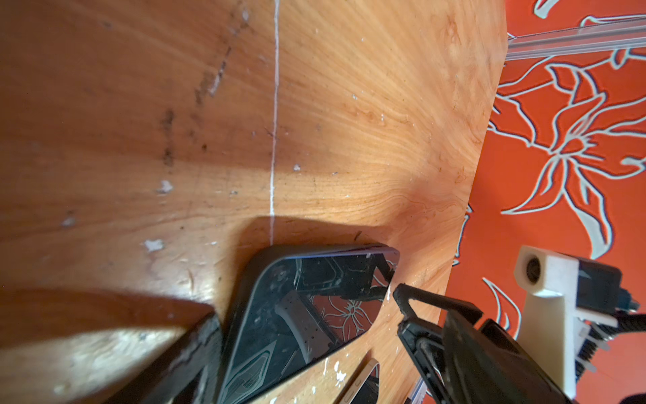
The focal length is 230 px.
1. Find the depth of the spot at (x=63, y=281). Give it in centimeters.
6.0cm
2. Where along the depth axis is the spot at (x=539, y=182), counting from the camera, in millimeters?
510mm
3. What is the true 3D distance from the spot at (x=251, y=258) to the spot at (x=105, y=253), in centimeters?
4.9cm
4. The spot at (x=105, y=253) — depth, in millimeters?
65mm
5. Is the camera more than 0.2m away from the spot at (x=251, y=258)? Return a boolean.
False
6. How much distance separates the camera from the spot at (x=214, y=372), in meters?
0.095m
